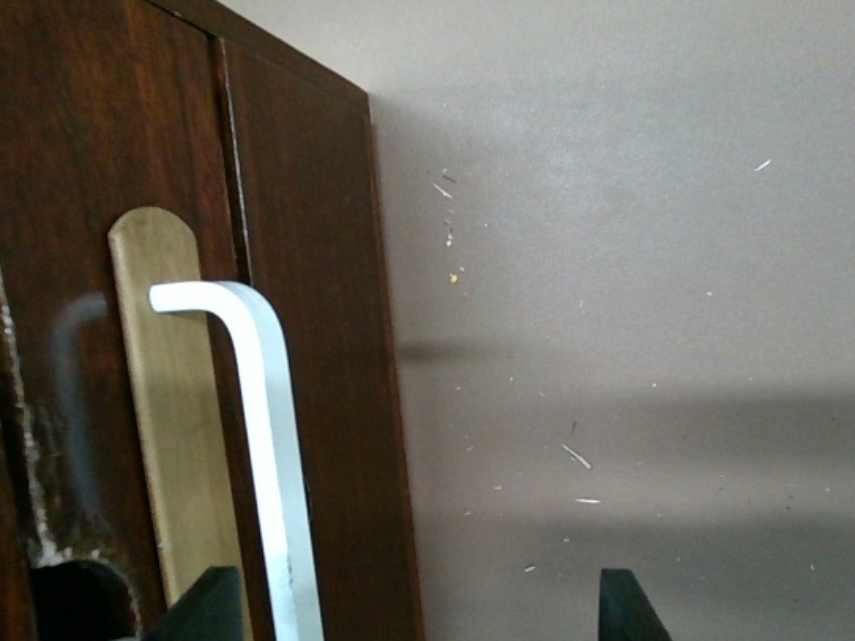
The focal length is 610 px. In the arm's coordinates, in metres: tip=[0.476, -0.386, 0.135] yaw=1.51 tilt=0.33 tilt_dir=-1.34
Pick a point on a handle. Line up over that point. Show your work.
Handle: pixel (275, 498)
Going straight down, the gripper lands at: (528, 437)
Error right in the picture: about -0.037 m
Error up in the picture: about 0.027 m, ignoring height (the point only appears below the landing spot because of the viewpoint)
Picture right, in the arm's axes = (cos(yaw), sin(yaw)) = (cos(1.51), sin(1.51)) = (0.061, 0.998)
Picture up, in the arm's axes = (-sin(yaw), cos(yaw)) = (-0.998, 0.061)
Move = error right * picture right + error up * picture up = -0.037 * (0.061, 0.998) + 0.027 * (-0.998, 0.061) = (-0.029, -0.035) m
Target = tip + move = (0.476, -0.386) + (-0.029, -0.035) = (0.447, -0.421) m
Length of the move = sqrt((-0.029)^2 + (-0.035)^2) = 0.045 m
Lined up before moving (within 0.02 m)? 0.045 >= 0.02, so no
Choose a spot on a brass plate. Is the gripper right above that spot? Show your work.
Brass plate: pixel (171, 450)
Going straight down, the gripper lands at: (528, 437)
Error right in the picture: about -0.064 m
Error up in the picture: about 0.039 m, ignoring height (the point only appears below the landing spot because of the viewpoint)
Picture right, in the arm's axes = (cos(yaw), sin(yaw)) = (cos(1.51), sin(1.51)) = (0.061, 0.998)
Picture up, in the arm's axes = (-sin(yaw), cos(yaw)) = (-0.998, 0.061)
Move = error right * picture right + error up * picture up = -0.064 * (0.061, 0.998) + 0.039 * (-0.998, 0.061) = (-0.043, -0.061) m
Target = tip + move = (0.476, -0.386) + (-0.043, -0.061) = (0.433, -0.447) m
Length of the move = sqrt((-0.043)^2 + (-0.061)^2) = 0.075 m
Lined up (within 0.02 m)? 0.075 >= 0.02, so no
